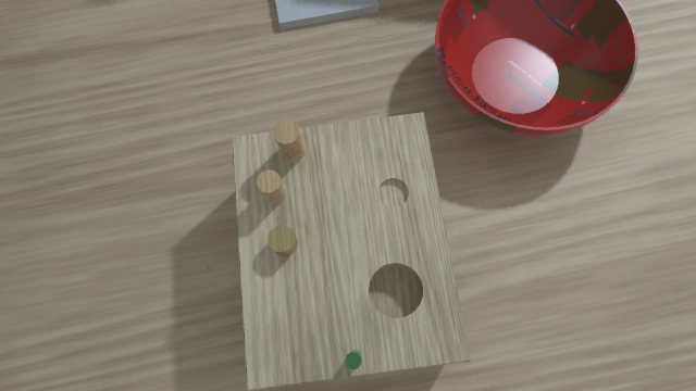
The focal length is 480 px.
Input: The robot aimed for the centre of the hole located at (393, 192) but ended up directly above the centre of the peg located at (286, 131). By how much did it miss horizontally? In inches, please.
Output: 2
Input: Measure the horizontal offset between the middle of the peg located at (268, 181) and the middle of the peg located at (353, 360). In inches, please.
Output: 4
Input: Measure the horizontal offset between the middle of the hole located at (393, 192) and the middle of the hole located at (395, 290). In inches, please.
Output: 2
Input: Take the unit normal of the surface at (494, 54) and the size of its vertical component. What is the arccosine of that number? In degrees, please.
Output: 0
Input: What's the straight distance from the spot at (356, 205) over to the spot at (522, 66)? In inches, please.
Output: 7
